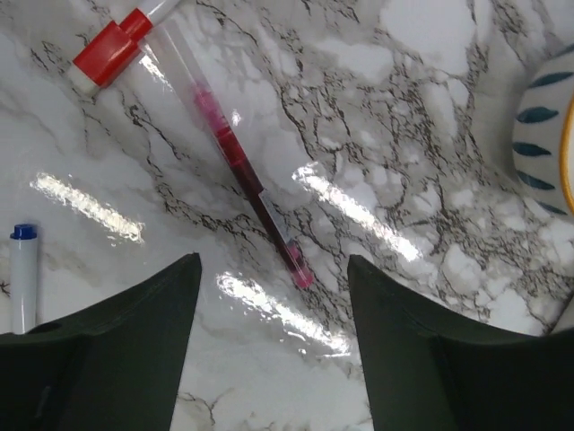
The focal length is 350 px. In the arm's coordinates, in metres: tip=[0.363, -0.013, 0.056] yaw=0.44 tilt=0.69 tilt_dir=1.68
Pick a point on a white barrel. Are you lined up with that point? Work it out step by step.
White barrel: at (24, 237)
Where the gripper would land if lowered straight down: (257, 238)
Error right in the image ≈ -0.105 m
Error up in the image ≈ 0.010 m
Image right, in the arm's axes = (cos(yaw), sin(yaw)) = (cos(0.44), sin(0.44)) = (0.905, 0.426)
Image up, in the arm's axes = (-sin(yaw), cos(yaw)) = (-0.426, 0.905)
Move = error right * image right + error up * image up = -0.105 * (0.905, 0.426) + 0.010 * (-0.426, 0.905) = (-0.099, -0.036) m
Target = tip + move = (0.363, -0.013) + (-0.099, -0.036) = (0.264, -0.049) m
Length of the move = sqrt((-0.099)^2 + (-0.036)^2) = 0.105 m
Lined up (within 0.02 m)? 0.105 >= 0.02, so no
